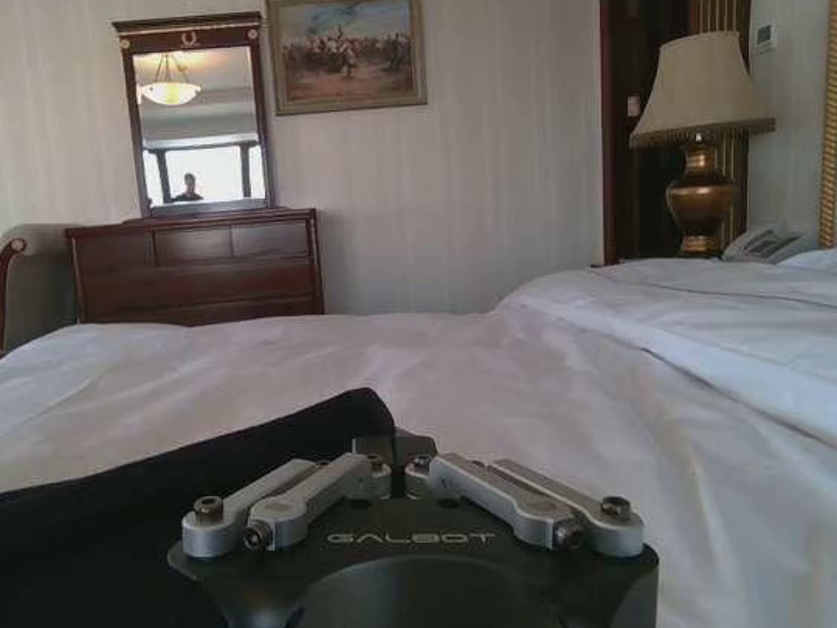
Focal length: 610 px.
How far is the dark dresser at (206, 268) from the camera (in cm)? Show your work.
Real size: about 112.5 cm
Edge pixels: (77, 279), (318, 260)
Apparent size = sqrt((318 - 77)^2 + (279 - 260)^2) = 242 px
Depth = focal length * real size / apparent size = 610 * 112.5 / 242 = 283.6 cm
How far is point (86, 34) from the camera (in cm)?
309.8
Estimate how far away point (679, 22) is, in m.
2.967
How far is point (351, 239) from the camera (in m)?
3.308
